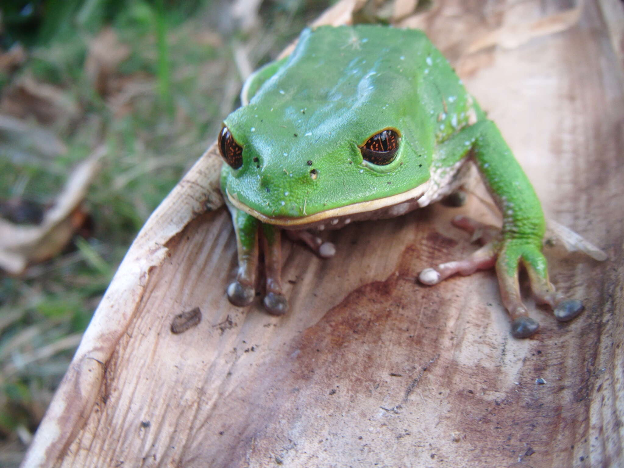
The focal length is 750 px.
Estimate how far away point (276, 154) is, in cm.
11.5
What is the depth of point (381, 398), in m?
0.117
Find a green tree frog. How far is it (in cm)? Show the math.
Pixel: (370, 160)
Endpoints: (233, 112), (580, 302)
Span in pixels = √((580 − 233)² + (302 − 112)²) = 396 px
Real span ≈ 6.8 cm
Depth = focal length × real span / span in pixels = 750 × 6.8 / 396 = 12.9 cm
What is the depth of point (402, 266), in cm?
13.5
